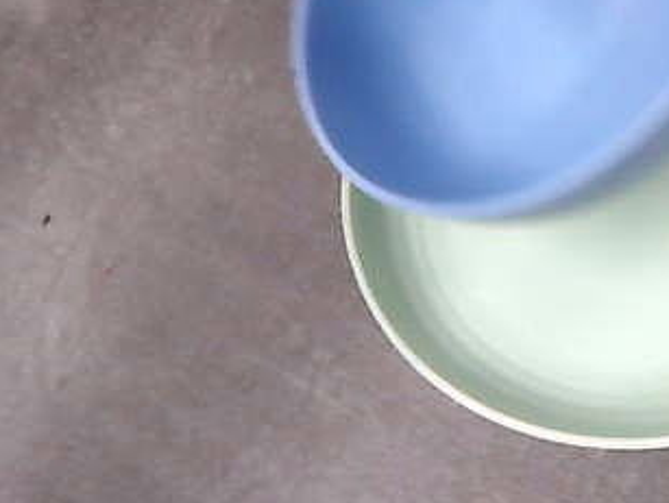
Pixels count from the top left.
the desk at x=1, y=236-pixel x=432, y=454 closer to camera ... pixel x=432, y=454
straight-line distance pixel x=432, y=454 to pixel x=203, y=312 (cm) ... 11
dist the desk at x=1, y=236 to pixel x=587, y=486 (cm) ... 27
pixel x=90, y=131 vs pixel x=587, y=486 nearer ... pixel x=587, y=486
measured depth of pixel x=203, y=312 (cm) ... 38
extra camera distance pixel x=290, y=406 compared to pixel x=617, y=46 (cm) ... 9
pixel x=550, y=395 depth value (cm) ... 31
